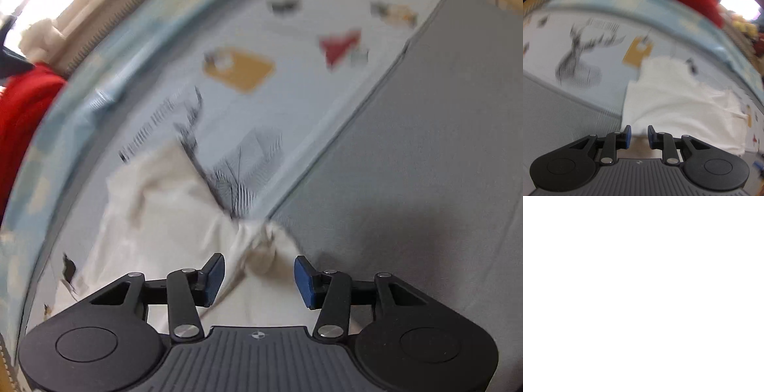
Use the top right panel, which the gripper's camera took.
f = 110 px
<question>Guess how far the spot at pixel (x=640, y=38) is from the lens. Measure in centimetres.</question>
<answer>Around 30.9 centimetres</answer>
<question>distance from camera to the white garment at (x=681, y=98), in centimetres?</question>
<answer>Around 25.0 centimetres</answer>
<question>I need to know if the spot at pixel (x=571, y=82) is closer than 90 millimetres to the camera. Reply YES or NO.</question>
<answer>NO</answer>
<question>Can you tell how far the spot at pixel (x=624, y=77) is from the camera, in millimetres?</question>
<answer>Around 248 millimetres</answer>
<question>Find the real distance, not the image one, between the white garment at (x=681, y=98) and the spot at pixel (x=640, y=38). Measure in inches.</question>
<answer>Around 8.6 inches</answer>
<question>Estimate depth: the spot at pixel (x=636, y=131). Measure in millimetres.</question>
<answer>Around 190 millimetres</answer>
